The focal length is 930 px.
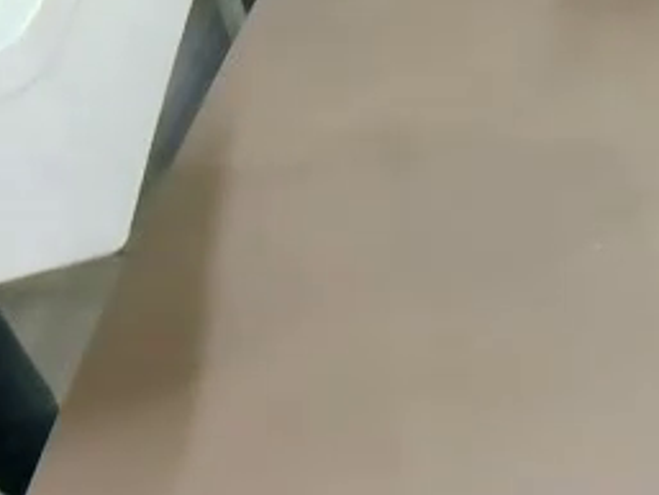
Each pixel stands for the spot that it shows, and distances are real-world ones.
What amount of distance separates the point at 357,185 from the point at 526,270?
17.4 cm

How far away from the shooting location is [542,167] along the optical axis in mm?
720

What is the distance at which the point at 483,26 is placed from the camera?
88.7cm

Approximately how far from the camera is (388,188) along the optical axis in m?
0.749

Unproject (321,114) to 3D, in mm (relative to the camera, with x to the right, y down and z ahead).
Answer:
(-8, -121, 845)

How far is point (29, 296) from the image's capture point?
2214mm

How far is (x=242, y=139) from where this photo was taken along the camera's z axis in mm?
849

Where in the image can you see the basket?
(14, 129)

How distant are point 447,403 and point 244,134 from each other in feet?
1.212

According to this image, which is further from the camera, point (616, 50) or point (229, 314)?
point (616, 50)

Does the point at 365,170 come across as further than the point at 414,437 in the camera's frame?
Yes

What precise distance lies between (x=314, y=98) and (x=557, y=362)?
0.390m

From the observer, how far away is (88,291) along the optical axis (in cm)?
216.3

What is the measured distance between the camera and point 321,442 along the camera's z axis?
59.1cm

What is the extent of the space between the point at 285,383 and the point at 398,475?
0.377 feet

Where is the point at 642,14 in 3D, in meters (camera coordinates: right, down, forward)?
(0.295, -0.228, 0.840)

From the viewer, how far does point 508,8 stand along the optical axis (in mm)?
900
